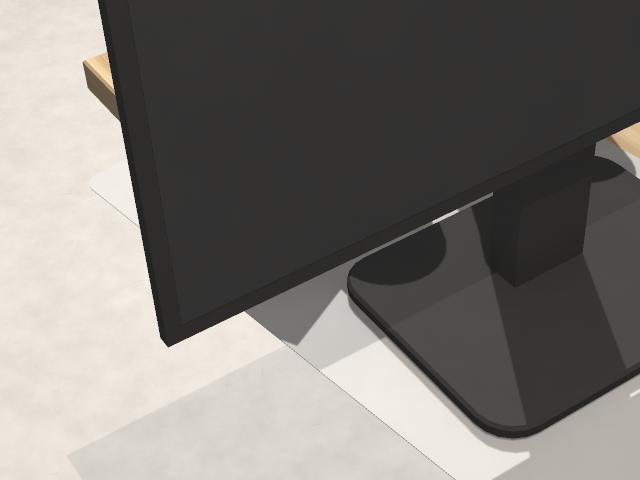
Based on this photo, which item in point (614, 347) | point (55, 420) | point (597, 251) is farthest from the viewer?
point (55, 420)

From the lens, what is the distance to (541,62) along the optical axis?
64.8cm

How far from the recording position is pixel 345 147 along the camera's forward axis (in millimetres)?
601

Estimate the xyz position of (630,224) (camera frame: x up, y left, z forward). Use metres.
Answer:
(0.010, -0.200, 0.807)

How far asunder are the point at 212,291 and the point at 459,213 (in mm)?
266

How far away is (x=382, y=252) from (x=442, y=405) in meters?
0.125

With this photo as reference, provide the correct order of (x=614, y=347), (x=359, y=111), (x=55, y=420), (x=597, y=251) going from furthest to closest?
(x=55, y=420) > (x=597, y=251) > (x=614, y=347) > (x=359, y=111)

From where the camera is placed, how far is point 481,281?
30.46 inches

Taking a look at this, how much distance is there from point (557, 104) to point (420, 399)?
0.183 m

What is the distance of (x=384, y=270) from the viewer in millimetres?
785

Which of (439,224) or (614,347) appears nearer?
(614,347)

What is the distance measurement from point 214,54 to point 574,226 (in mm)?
321

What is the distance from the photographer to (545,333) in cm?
73.8

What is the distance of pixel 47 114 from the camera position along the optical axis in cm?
255.2

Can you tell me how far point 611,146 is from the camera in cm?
88.6

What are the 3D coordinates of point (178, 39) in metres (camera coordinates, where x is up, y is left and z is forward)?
(0.082, 0.058, 0.511)

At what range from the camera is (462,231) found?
2.657 ft

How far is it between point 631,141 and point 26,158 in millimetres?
1746

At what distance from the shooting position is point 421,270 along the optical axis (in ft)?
2.571

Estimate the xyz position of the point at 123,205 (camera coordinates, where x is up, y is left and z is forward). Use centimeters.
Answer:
(2.4, 13.5, 86.2)

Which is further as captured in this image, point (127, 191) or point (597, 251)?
point (127, 191)

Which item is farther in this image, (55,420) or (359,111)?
(55,420)

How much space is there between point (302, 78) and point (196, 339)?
4.987ft
